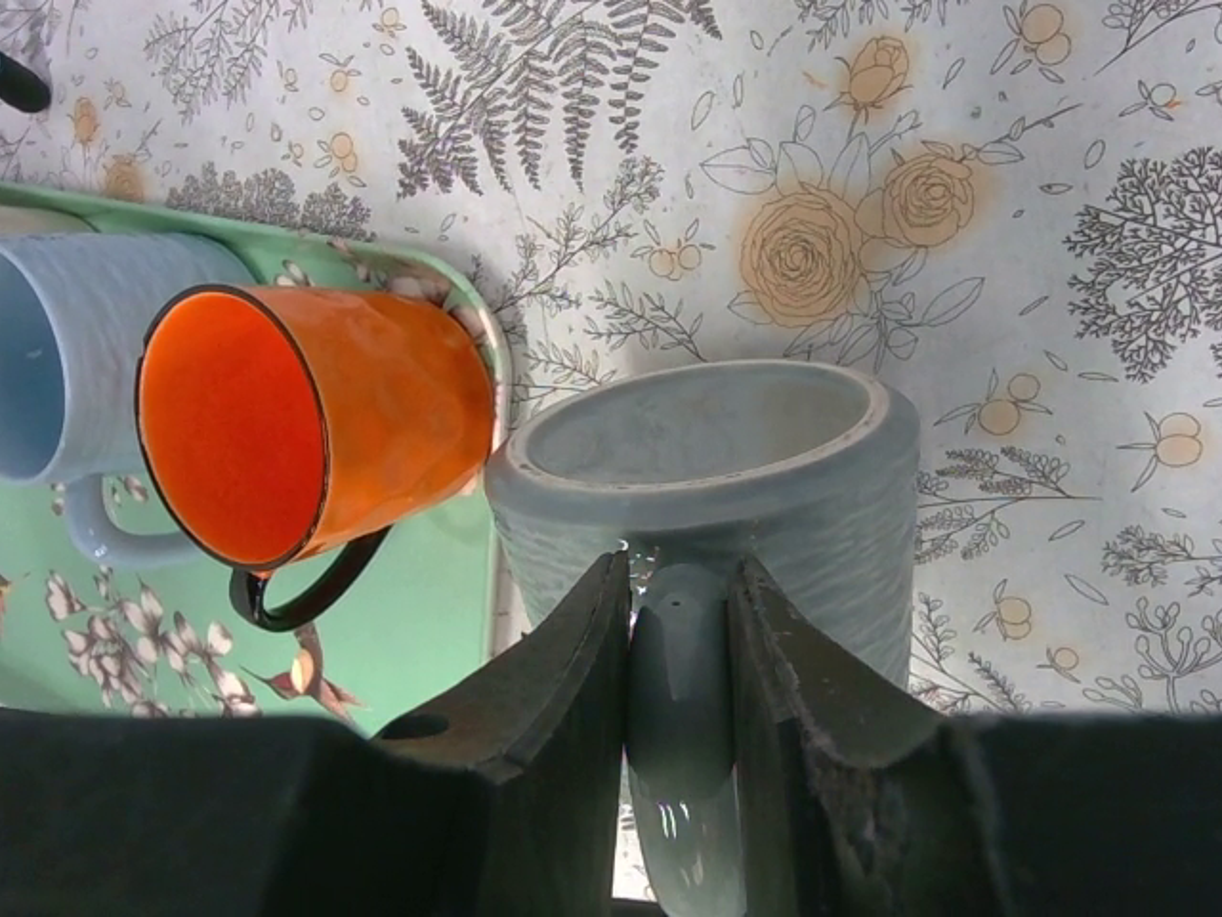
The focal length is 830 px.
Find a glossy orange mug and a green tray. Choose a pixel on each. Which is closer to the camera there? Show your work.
Glossy orange mug: pixel (314, 390), depth ~ 23.4 cm
Green tray: pixel (117, 640), depth ~ 45.5 cm
Compare the depths: 23.4 < 45.5
Closer: glossy orange mug
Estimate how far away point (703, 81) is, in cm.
26.1
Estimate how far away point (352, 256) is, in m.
0.33
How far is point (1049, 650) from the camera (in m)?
0.25
